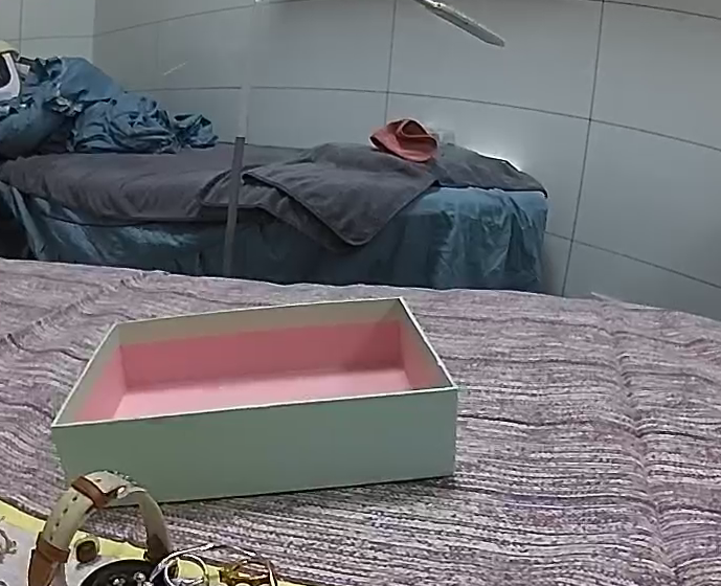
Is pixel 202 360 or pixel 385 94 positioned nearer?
pixel 202 360

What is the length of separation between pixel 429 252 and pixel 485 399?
68.3cm

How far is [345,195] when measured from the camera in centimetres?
104.5

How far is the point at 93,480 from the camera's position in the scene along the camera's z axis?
217 millimetres

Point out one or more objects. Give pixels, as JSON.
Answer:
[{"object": "brown-strap watch", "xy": [86, 530]}]

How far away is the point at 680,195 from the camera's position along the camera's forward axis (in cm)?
130.8

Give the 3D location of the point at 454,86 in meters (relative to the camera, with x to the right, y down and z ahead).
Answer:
(0.245, -0.556, 1.636)

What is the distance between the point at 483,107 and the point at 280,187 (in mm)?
753

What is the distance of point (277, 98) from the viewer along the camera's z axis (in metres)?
2.042

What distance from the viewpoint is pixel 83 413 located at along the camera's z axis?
0.329m

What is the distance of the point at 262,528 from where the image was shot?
0.911ft

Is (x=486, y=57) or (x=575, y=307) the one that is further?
(x=486, y=57)

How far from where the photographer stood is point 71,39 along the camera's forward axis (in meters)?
2.628

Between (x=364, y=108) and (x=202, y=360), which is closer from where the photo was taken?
(x=202, y=360)

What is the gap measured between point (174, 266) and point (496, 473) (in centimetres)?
107.2

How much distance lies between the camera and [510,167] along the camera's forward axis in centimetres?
139.1

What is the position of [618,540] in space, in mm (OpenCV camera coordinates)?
(116, 105, 253)

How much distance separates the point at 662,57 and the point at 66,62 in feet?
5.732
